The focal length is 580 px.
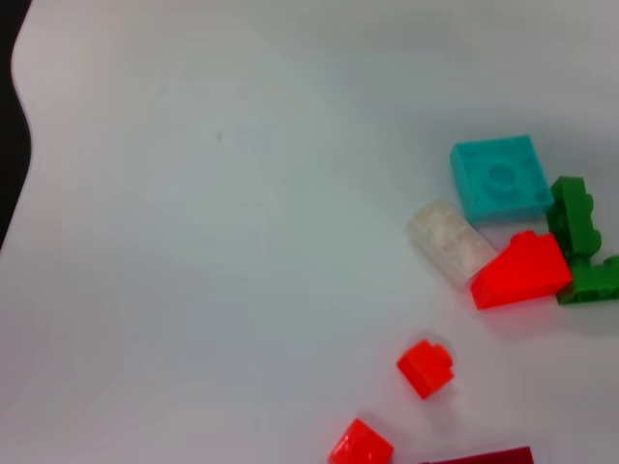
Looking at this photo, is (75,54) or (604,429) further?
(75,54)

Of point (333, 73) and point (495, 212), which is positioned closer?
point (495, 212)

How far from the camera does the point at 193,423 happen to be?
195mm

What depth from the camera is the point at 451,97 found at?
26.0 centimetres

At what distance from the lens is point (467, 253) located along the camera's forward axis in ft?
0.71

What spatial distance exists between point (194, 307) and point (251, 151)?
0.07 meters

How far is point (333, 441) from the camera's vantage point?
19.6 cm

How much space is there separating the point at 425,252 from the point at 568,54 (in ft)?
0.42

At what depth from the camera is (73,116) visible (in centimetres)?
24.2

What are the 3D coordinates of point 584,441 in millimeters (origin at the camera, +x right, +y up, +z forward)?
(92, -71, 202)

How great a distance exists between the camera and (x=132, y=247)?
8.66 inches

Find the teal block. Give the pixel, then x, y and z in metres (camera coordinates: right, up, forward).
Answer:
(496, 179), at (0.071, 0.022, 0.231)

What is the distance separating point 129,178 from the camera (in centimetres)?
23.2

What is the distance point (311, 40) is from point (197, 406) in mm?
167

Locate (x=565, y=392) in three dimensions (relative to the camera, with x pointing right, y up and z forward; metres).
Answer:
(0.088, -0.056, 0.209)

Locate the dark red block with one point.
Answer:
(479, 454)

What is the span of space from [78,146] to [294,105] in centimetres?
8.9

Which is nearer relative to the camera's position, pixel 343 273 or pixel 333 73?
pixel 343 273

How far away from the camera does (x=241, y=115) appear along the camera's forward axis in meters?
0.25
